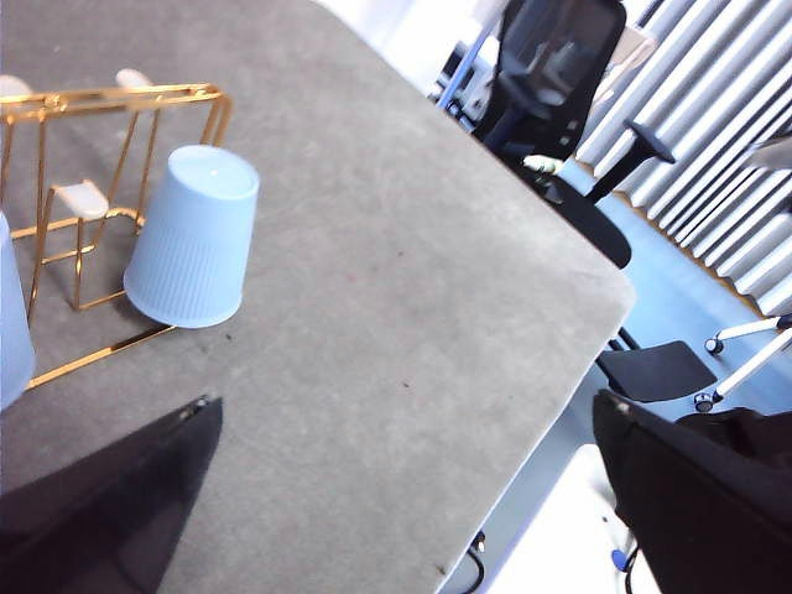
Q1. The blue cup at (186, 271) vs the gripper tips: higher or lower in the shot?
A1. Higher.

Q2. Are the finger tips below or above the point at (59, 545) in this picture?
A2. Above.

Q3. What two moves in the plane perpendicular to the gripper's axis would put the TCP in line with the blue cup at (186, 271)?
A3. Left: 145 millimeters and down: 42 millimeters.

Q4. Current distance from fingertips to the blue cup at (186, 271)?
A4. 291 millimeters.

